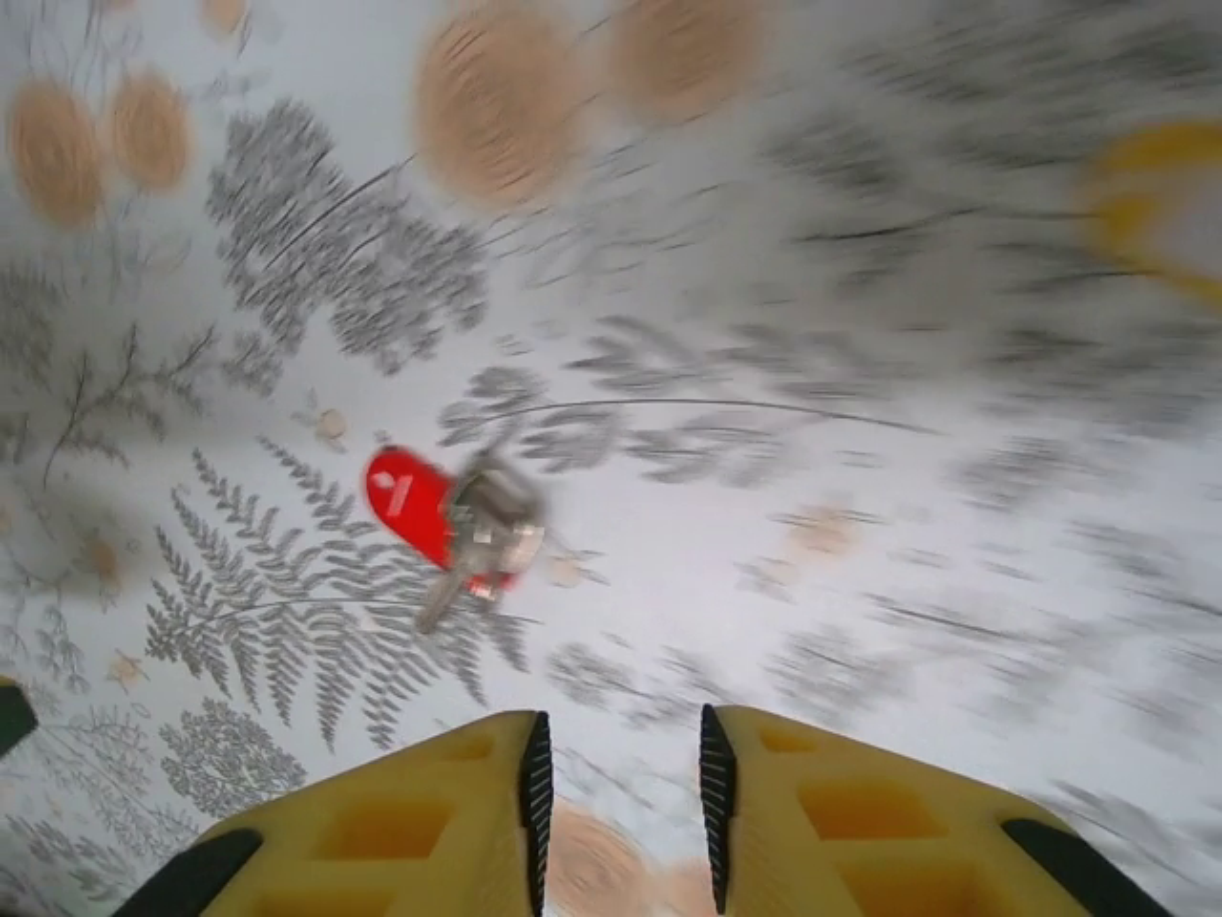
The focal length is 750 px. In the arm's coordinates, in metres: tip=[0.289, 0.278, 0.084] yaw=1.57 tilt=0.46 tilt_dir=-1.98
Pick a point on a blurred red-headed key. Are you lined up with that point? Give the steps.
Blurred red-headed key: at (430, 507)
Where the gripper would land: (765, 542)
Offset right in the picture ≈ -0.084 m
Offset up in the picture ≈ -0.001 m
Picture right, in the arm's axes = (cos(yaw), sin(yaw)) = (cos(1.57), sin(1.57)) = (0.001, 1.000)
Picture up, in the arm's axes = (-sin(yaw), cos(yaw)) = (-1.000, 0.001)
Move = offset right × picture right + offset up × picture up = -0.084 × (0.001, 1.000) + (-0.001) × (-1.000, 0.001) = (0.001, -0.084) m
New position = tip + move = (0.289, 0.278) + (0.001, -0.084) = (0.290, 0.194) m
Length of the move = √(0.001² + (-0.084)²) = 0.084 m
Lined up (within 0.02 m)? 0.084 ≥ 0.02, so no
